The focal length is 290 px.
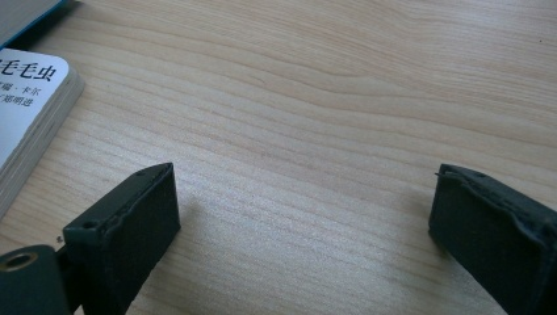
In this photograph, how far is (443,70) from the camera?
0.13m

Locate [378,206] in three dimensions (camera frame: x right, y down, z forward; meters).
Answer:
(0.036, 0.018, 0.101)

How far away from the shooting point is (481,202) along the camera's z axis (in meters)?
0.07

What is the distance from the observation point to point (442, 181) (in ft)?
0.26

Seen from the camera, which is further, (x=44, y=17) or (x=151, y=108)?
(x=44, y=17)

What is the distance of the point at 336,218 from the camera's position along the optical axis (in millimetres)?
100

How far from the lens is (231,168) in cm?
10.8

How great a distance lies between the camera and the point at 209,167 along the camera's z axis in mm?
109

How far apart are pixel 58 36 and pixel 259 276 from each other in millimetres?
151

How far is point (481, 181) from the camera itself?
0.07 metres

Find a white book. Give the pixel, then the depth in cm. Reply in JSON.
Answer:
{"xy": [25, 112], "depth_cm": 10.7}

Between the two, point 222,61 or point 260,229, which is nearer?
point 260,229

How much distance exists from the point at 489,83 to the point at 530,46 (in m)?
0.03

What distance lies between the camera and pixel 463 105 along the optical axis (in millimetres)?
120

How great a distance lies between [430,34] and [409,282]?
0.12m

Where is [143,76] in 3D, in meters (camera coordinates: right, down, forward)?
(-0.061, -0.036, 0.129)

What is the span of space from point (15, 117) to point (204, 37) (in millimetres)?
83

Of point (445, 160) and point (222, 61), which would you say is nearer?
point (445, 160)
